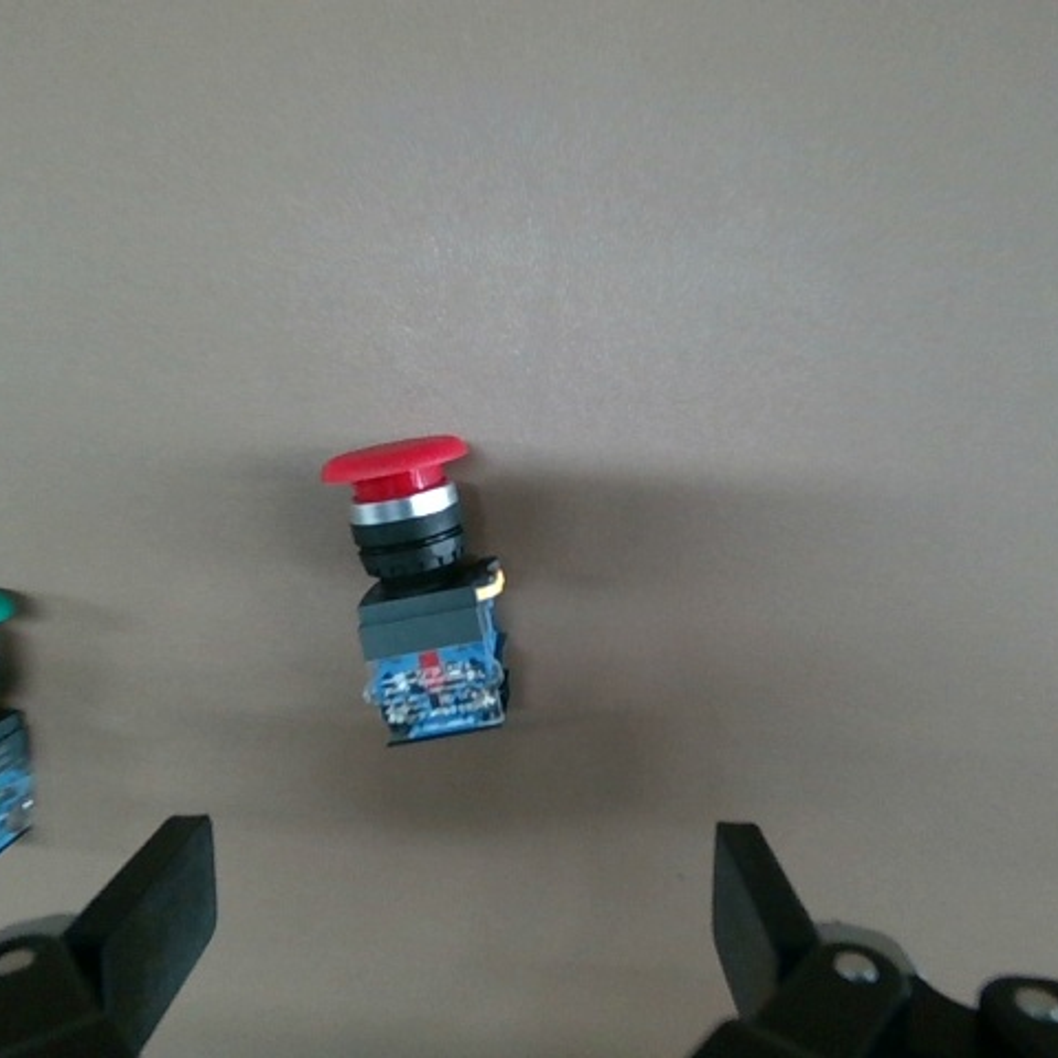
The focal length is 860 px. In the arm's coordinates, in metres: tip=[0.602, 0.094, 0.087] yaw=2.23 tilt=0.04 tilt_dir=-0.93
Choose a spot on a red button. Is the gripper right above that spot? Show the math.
Red button: at (415, 583)
Going straight down, the gripper lands at: (494, 727)
Error right in the image ≈ -0.021 m
Error up in the image ≈ 0.038 m
Image right, in the arm's axes = (cos(yaw), sin(yaw)) = (cos(2.23), sin(2.23)) = (-0.612, 0.790)
Image up, in the arm's axes = (-sin(yaw), cos(yaw)) = (-0.790, -0.612)
Move = error right · image right + error up · image up = -0.021 · (-0.612, 0.790) + 0.038 · (-0.790, -0.612) = (-0.017, -0.040) m
New position = tip + move = (0.602, 0.094) + (-0.017, -0.040) = (0.585, 0.054) m
Length of the move = √((-0.017)² + (-0.040)²) = 0.043 m
Lined up (within 0.02 m)? 0.043 ≥ 0.02, so no
